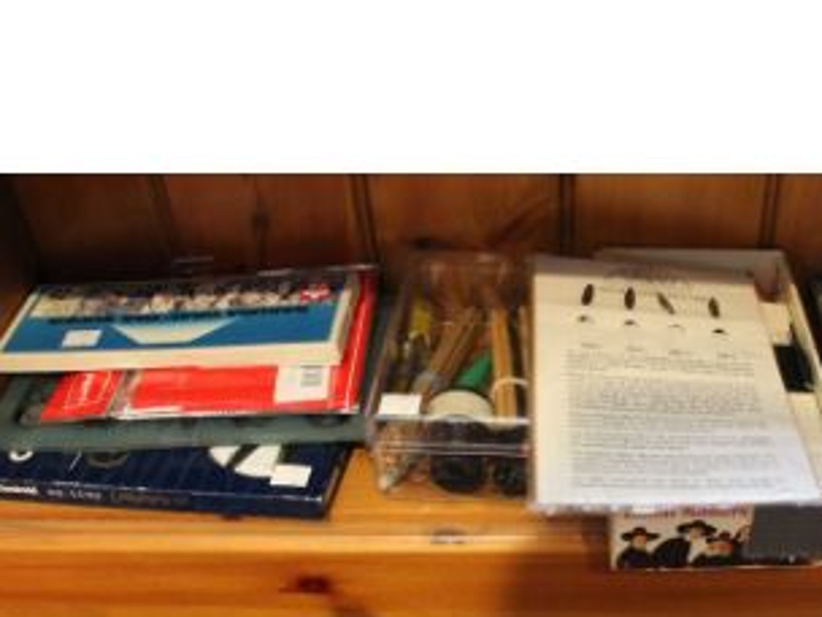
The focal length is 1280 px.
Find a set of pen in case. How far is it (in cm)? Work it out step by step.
Position in the image: (455, 380)
Opposite edges: (442, 493), (469, 255)
Apparent span = √((469 - 442)² + (493 - 255)²) = 240 px
True span ≈ 18.4 cm
Distance from the camera = focal length · true span / apparent span = 1280 · 18.4 / 240 = 98.1 cm
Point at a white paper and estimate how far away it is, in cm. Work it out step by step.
Position in the image: (658, 393)
Opposite edges: (534, 307), (820, 501)
Apparent span = √((820 - 534)² + (501 - 307)²) = 346 px
True span ≈ 25.3 cm
Distance from the camera = focal length · true span / apparent span = 1280 · 25.3 / 346 = 93.6 cm
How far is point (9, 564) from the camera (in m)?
0.955
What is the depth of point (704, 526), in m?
0.905
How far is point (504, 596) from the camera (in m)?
0.982
